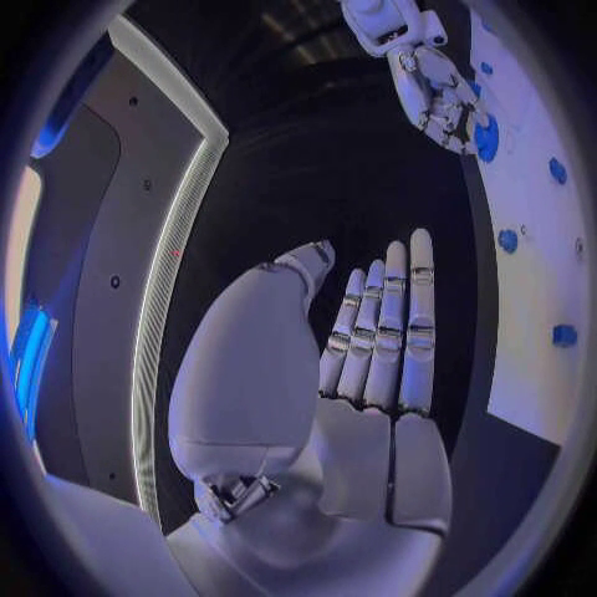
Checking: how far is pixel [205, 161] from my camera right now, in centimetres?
68.5 centimetres
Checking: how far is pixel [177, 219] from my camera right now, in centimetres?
63.4 centimetres
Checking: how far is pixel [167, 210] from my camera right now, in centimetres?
60.7 centimetres
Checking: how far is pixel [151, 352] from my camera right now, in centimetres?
59.1 centimetres
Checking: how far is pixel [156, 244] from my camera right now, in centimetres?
58.7 centimetres
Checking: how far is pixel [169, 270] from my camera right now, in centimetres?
63.0 centimetres
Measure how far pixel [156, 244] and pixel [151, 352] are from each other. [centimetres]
40.2 centimetres
